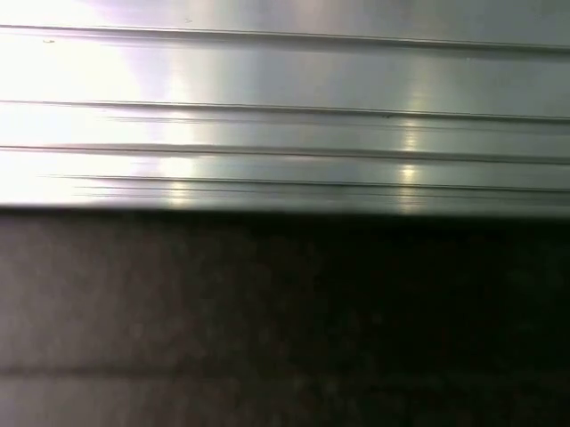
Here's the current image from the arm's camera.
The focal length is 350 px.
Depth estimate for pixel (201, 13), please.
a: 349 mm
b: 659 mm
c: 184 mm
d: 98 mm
c
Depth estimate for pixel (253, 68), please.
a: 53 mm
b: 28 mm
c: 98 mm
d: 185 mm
d
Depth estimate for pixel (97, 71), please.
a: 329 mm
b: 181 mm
b
